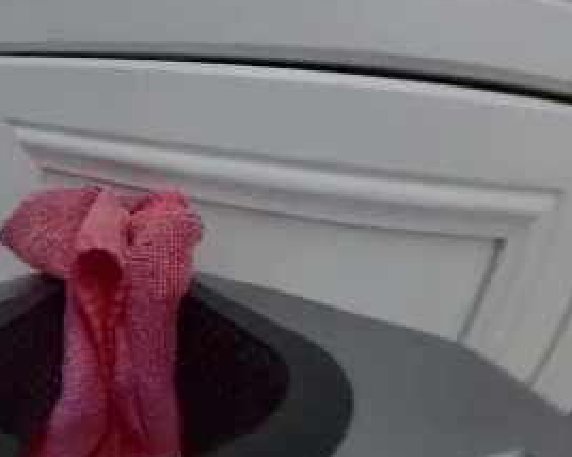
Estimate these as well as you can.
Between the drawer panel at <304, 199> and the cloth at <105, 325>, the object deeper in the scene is the drawer panel.
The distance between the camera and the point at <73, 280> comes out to 3 inches.
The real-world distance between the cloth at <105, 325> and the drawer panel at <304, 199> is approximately 3 inches.
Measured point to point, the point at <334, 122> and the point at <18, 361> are 5 inches apart.
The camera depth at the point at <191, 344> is 4 inches.
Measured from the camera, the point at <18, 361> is 3 inches away.
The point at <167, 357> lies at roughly 4 inches from the camera.
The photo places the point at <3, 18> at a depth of 3 inches.
